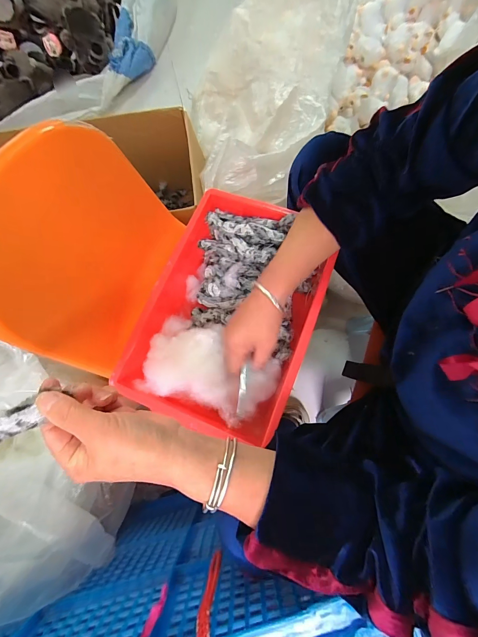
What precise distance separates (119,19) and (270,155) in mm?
1040

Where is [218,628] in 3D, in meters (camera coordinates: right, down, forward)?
(-0.020, 0.304, 0.281)

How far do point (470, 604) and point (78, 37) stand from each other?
1.529m

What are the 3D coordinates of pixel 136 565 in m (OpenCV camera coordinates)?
(-0.156, 0.377, 0.438)

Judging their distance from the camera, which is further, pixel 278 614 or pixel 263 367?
pixel 263 367

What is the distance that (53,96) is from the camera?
0.952 meters

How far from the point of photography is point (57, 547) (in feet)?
1.203

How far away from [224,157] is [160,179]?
410 millimetres

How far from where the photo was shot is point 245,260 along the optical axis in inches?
18.67

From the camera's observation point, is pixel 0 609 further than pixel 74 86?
No

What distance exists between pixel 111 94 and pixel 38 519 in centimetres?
122.9

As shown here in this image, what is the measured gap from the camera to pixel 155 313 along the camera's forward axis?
1.527 feet

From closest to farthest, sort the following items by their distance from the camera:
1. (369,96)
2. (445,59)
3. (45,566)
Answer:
1. (45,566)
2. (369,96)
3. (445,59)

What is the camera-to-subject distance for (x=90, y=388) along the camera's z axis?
10.20 inches

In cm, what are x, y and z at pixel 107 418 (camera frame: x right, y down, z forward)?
(-10.7, 8.2, 23.4)

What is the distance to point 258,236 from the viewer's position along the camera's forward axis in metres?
0.462

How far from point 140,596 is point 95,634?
0.055 m

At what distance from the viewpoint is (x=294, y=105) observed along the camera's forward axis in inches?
25.62

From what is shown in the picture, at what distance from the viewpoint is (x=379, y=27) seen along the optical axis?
779 millimetres

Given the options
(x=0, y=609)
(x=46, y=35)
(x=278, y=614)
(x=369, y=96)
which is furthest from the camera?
(x=46, y=35)

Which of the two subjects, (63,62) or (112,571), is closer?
(112,571)

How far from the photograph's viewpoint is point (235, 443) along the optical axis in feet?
0.946

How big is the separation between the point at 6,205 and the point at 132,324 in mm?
243
